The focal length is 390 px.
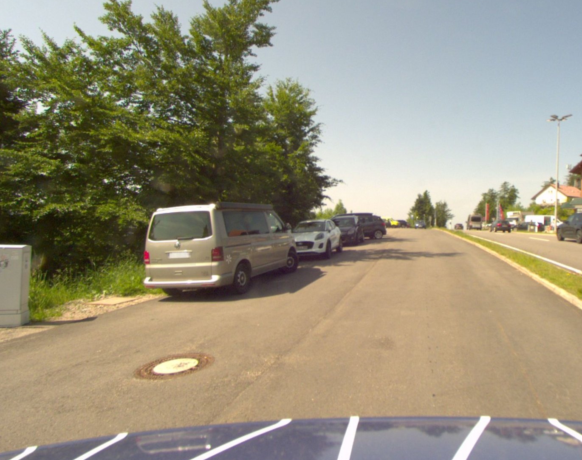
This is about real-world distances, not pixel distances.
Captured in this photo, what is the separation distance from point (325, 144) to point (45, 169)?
46.7ft

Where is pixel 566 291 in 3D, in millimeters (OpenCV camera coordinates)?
(5458, 1222, 6854)

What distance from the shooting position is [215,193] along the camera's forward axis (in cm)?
1349

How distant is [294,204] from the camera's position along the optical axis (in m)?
21.7

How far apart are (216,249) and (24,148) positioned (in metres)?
8.44

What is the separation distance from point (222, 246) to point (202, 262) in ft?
1.62

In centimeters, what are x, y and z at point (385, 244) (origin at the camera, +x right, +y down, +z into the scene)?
(519, 81, 2021)

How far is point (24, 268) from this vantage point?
733 cm

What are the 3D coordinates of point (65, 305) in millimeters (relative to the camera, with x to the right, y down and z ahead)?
(-4673, 1613, 9251)

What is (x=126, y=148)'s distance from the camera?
38.5ft

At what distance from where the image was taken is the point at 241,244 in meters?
8.78

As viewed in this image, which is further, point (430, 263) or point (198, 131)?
point (198, 131)

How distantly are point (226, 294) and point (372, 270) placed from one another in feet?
15.2

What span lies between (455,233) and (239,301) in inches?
1011

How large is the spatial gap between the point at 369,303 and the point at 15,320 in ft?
19.3

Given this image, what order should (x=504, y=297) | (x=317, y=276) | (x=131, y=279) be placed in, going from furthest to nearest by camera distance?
(x=317, y=276), (x=131, y=279), (x=504, y=297)

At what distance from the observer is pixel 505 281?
860 cm

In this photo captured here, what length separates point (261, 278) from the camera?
11.5 metres

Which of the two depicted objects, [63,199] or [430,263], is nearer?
[430,263]

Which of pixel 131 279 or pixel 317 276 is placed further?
pixel 317 276

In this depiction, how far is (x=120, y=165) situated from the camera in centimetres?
1211

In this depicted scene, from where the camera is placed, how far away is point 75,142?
13.6 meters

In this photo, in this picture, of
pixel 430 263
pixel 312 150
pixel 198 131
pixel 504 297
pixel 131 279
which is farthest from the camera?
pixel 312 150
